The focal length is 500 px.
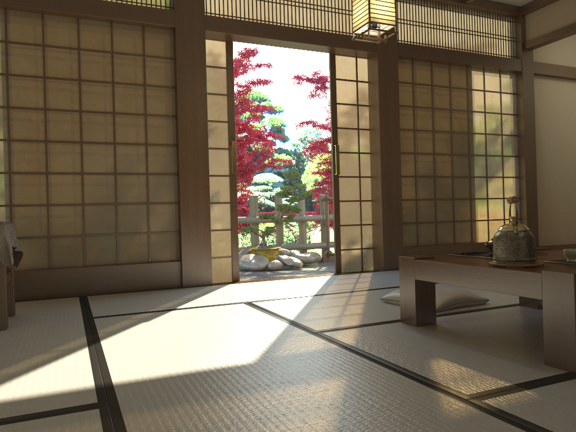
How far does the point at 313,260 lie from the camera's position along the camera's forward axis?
682 centimetres

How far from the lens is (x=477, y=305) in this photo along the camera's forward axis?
306 cm

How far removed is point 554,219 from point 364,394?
18.3ft

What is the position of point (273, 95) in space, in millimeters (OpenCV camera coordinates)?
(-329, -2765, 11432)

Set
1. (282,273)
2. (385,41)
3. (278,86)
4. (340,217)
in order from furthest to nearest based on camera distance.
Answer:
(278,86) > (282,273) > (340,217) > (385,41)

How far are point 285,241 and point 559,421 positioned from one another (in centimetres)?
1014

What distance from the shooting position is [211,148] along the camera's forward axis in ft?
15.0

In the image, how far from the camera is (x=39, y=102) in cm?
390

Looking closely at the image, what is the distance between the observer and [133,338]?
2.44 m

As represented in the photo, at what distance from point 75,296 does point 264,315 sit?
1.84 m

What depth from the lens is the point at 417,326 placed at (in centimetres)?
253

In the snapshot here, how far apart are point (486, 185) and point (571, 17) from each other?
200cm

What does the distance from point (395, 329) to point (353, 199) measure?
9.18 feet

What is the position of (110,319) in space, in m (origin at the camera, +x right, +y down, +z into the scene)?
(-1.04, 0.61, 2.93)

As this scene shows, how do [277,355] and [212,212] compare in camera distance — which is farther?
[212,212]

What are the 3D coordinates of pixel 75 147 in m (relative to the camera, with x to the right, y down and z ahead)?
(-1.71, -0.55, 4.00)

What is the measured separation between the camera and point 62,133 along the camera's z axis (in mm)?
3961

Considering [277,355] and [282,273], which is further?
[282,273]

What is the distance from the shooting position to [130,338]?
2.45 meters

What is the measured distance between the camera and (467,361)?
1919 millimetres

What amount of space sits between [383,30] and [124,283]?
278cm

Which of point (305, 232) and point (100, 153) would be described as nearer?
point (100, 153)

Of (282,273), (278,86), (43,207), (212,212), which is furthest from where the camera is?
(278,86)
